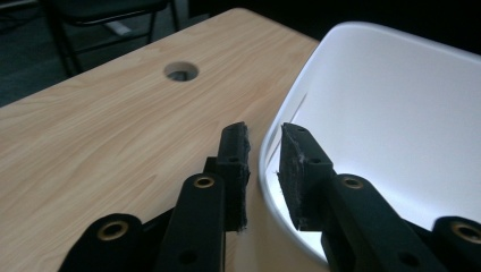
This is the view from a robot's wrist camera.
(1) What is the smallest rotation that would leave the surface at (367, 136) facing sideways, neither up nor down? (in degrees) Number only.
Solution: 21
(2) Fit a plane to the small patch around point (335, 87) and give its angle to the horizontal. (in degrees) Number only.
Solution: 70
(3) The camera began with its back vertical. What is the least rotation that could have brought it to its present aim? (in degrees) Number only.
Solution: 49
